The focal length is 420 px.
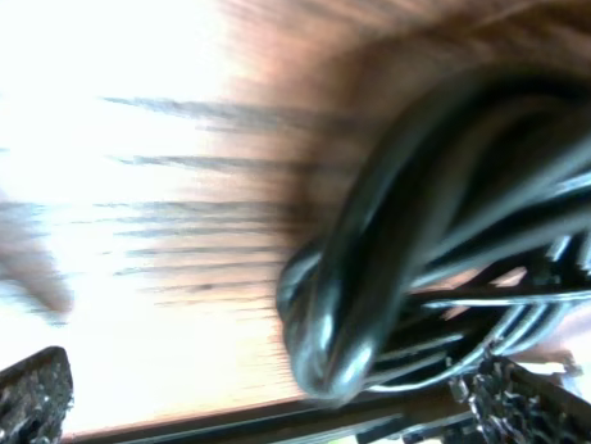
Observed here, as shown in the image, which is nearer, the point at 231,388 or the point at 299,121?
the point at 299,121

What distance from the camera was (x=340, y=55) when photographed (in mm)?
55

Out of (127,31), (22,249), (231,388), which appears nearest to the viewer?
(127,31)

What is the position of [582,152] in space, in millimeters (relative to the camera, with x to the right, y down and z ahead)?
(44, -11, 65)

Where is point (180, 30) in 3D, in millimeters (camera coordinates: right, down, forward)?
(-13, -22, 47)

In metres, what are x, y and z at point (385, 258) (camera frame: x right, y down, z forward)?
(0.015, 0.006, 0.070)

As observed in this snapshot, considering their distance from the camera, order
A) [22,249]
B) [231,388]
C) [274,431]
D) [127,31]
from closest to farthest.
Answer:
[127,31] → [22,249] → [231,388] → [274,431]

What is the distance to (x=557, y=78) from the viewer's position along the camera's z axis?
0.068 metres

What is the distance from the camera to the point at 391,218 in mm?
70

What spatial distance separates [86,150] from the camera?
56 millimetres

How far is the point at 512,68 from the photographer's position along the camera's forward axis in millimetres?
64

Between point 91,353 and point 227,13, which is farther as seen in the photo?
point 91,353

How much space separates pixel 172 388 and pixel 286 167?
0.403 ft

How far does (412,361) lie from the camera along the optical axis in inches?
4.66

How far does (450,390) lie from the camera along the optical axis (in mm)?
291

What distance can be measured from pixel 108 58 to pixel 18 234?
1.46 inches

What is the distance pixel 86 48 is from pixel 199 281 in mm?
60

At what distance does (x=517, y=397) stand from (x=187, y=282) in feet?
0.233

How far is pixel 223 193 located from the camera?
7.2cm

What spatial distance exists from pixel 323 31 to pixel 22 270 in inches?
2.63

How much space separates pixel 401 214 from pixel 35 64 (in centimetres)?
5.4

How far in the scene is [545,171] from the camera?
0.066m

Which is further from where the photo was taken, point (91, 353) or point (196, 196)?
point (91, 353)
